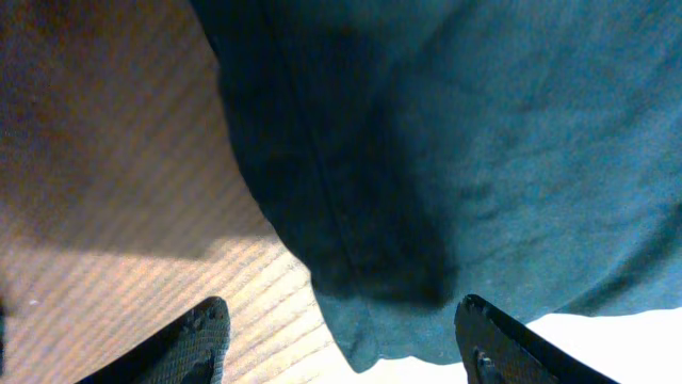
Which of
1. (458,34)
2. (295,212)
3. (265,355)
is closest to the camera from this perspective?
(458,34)

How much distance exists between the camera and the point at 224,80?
0.284 feet

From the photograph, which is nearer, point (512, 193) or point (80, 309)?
point (512, 193)

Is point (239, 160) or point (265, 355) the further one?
point (265, 355)

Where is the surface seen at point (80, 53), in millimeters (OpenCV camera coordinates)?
(-65, -34, 85)

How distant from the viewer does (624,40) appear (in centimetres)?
8.1

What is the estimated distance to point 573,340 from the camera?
0.13 meters

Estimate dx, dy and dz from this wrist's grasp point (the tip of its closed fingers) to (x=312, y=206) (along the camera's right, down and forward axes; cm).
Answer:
(-0.8, -3.0, 0.6)

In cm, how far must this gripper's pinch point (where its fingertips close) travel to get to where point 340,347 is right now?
3.9

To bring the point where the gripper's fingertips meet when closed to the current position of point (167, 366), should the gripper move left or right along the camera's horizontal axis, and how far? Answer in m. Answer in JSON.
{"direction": "left", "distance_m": 0.032}

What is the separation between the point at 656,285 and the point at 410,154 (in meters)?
0.09

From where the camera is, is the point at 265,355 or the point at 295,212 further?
the point at 265,355

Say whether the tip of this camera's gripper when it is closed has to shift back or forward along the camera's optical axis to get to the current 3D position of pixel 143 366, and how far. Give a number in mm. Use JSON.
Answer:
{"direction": "back", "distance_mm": 37}

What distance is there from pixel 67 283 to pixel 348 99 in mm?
113

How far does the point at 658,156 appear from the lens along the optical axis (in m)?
0.09

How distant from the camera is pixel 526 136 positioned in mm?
92

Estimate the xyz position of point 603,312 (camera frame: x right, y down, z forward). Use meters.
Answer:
(0.088, 0.041, 0.117)

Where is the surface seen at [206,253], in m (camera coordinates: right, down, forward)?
(-0.044, 0.019, 0.110)

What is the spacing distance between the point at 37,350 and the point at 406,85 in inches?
6.41

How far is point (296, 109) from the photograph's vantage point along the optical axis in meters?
0.09

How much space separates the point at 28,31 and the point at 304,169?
0.07m

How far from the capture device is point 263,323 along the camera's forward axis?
12.3cm

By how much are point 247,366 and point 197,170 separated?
0.267 feet

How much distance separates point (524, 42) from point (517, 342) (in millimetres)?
68

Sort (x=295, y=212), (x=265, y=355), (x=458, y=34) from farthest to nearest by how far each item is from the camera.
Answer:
(x=265, y=355) → (x=295, y=212) → (x=458, y=34)

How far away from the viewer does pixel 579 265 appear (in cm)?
10.9

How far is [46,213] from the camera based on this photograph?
0.10 meters
